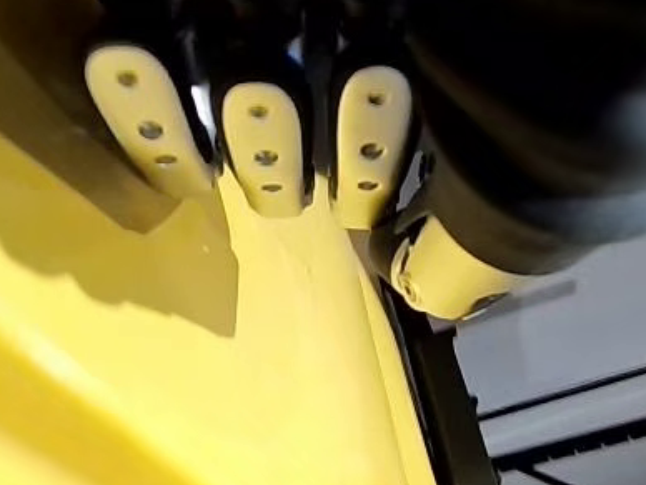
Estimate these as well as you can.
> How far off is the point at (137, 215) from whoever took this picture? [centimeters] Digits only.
9.5
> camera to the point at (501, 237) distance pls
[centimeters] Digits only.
7.5
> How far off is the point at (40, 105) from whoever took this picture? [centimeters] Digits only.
8.7
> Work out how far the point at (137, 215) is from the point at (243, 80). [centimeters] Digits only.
3.2
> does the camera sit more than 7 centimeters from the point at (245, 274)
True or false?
true
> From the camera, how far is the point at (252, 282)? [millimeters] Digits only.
140
